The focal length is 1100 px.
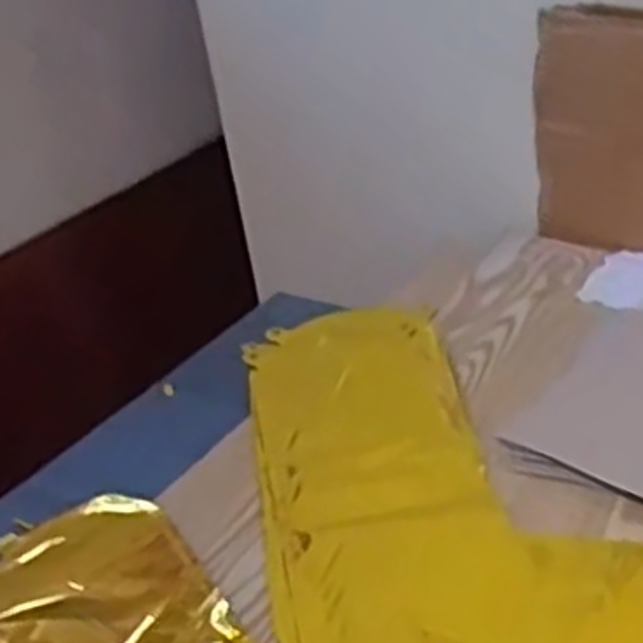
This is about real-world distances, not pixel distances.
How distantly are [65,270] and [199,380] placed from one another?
0.32m

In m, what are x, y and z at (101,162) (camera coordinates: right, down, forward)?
(-0.246, -0.176, 1.292)

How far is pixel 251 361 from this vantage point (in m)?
0.78

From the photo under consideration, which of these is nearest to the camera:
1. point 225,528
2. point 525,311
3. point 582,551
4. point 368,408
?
point 582,551

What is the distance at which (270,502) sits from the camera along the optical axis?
2.127 ft

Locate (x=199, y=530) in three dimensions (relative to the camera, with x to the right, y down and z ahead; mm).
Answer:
(-71, 122, 637)

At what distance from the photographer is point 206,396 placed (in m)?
0.83

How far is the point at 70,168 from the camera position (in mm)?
1256

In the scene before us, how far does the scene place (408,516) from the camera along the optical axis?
2.064 feet

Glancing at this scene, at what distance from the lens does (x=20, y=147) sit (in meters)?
1.19

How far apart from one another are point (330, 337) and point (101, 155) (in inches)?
22.66

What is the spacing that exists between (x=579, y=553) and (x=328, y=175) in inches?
30.70

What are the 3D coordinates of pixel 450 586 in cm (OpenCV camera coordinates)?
(6.8, 14.0, 57.0)

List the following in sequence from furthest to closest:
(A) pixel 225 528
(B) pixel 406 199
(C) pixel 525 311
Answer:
1. (B) pixel 406 199
2. (C) pixel 525 311
3. (A) pixel 225 528

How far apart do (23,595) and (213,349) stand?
284 mm

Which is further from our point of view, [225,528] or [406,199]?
[406,199]

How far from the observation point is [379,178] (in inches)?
53.49

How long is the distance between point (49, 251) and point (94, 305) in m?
0.07

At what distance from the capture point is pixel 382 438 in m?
0.69

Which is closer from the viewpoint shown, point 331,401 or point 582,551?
point 582,551

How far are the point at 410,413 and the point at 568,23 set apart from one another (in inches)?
12.32

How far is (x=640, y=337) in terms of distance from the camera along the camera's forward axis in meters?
0.74

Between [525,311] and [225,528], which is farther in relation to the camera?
[525,311]
